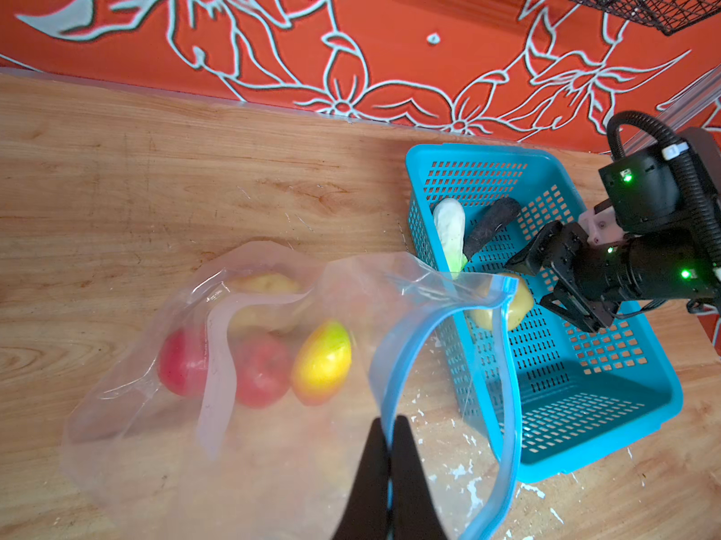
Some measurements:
Judging by eye, pixel <686, 259> is 20.9 centimeters from the camera.
Judging by eye, pixel <687, 490> is 38.1 centimeters from the camera.
Judging by eye, pixel <87, 315> is 32.9 centimeters from the camera.
Of pixel <613, 252> and pixel <372, 493>, the camera is closer to pixel <372, 493>.
Measured in 3D, the distance from pixel <687, 490> to pixel <87, 315> is 75.5 centimeters.
Pixel <227, 464> is at a depth of 30.4 centimeters.
